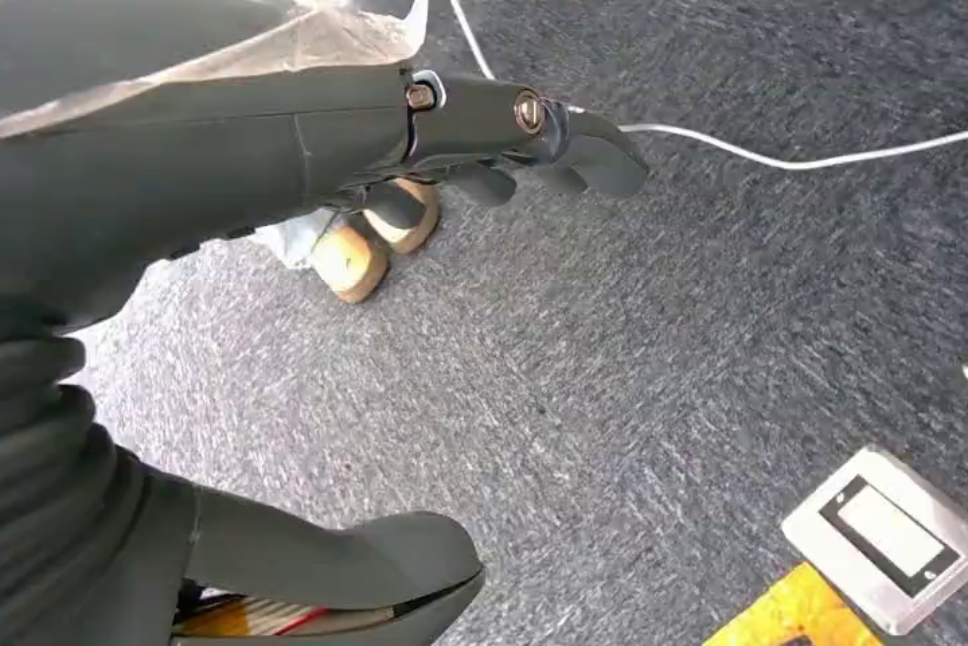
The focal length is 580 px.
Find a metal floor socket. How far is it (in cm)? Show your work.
Pixel: (889, 539)
Opposite edges: (839, 588), (938, 491)
Size in the image = √((938 − 839)² + (588 − 491)²) = 139 px
Real size ≈ 11.8 cm
Distance from the camera = focal length × real size / size in the image = 580 × 11.8 / 139 = 49.2 cm
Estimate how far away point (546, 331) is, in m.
0.749
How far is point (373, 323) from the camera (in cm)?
91.8
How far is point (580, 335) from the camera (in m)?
0.722
